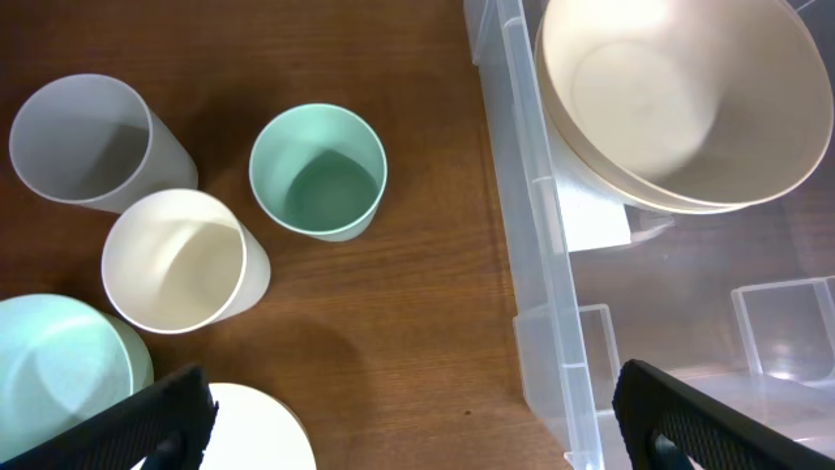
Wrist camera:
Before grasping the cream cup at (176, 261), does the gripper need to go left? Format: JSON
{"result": true}
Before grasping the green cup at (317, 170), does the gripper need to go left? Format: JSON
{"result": true}
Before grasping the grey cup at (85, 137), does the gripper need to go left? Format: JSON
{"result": true}
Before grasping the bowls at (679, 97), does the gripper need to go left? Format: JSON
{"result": false}
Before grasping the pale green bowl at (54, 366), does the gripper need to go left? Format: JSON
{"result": true}
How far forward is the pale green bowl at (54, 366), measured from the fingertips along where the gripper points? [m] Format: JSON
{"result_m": 0.147}
